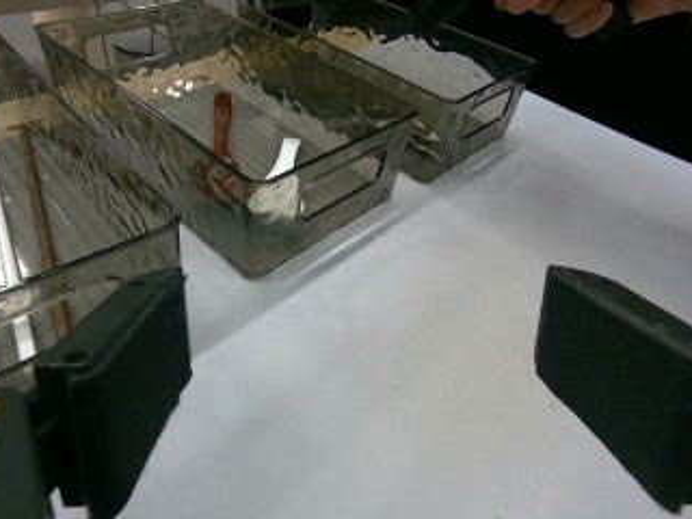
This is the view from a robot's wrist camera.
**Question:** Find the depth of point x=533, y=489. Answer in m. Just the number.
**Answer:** 0.231

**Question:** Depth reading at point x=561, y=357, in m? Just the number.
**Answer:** 0.092

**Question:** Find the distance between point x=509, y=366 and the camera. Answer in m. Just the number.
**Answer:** 0.282

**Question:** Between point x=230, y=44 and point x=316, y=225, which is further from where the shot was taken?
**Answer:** point x=230, y=44

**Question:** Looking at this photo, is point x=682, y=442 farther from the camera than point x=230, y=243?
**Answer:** No.

